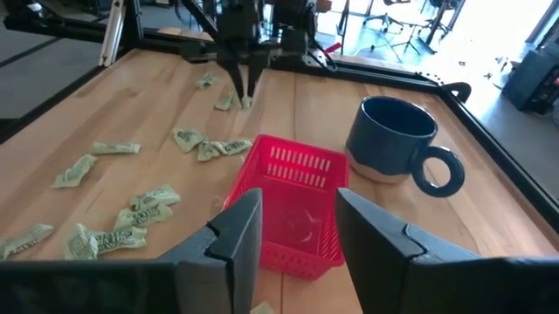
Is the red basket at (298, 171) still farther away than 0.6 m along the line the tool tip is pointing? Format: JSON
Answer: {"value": false}
